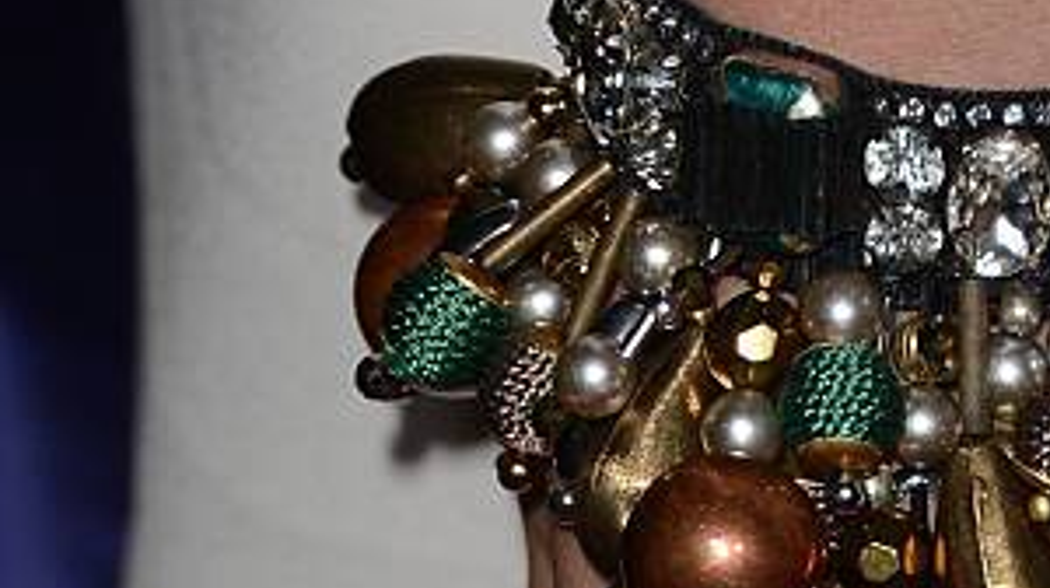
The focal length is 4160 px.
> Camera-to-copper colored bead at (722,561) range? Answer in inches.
About 15 inches.
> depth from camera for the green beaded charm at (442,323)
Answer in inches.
About 16 inches.
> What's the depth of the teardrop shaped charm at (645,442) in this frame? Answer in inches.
About 16 inches.
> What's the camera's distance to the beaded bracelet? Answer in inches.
About 16 inches.
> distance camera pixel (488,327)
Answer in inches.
About 16 inches.
